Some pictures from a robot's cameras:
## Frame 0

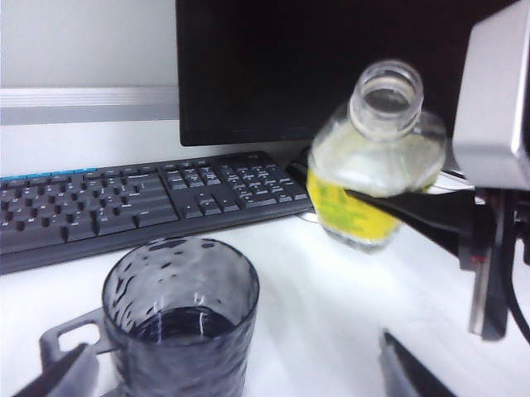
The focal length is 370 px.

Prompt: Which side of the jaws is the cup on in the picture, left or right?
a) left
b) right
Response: a

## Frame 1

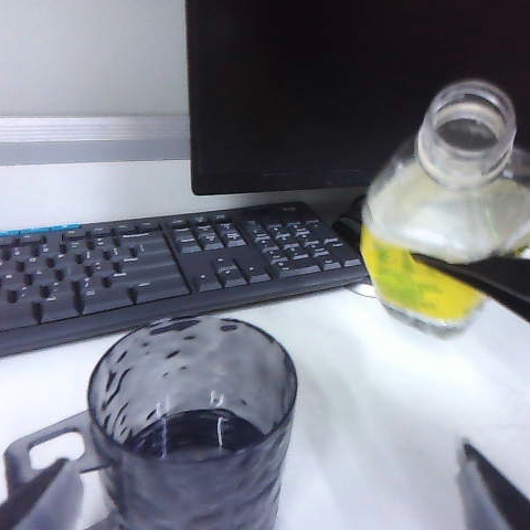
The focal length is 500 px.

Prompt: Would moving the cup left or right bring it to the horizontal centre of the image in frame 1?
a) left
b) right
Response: b

